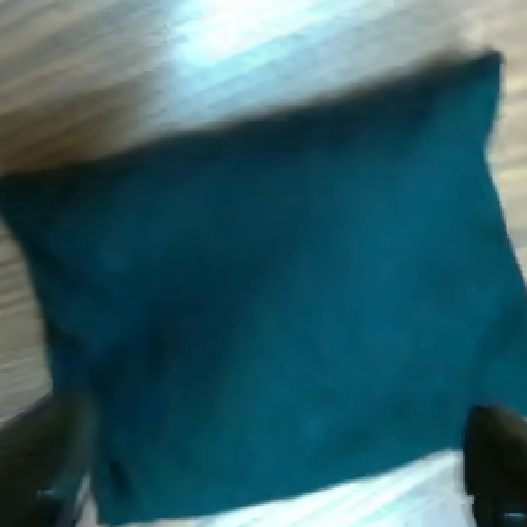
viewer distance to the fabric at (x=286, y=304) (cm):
24
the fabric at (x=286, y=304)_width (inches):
8
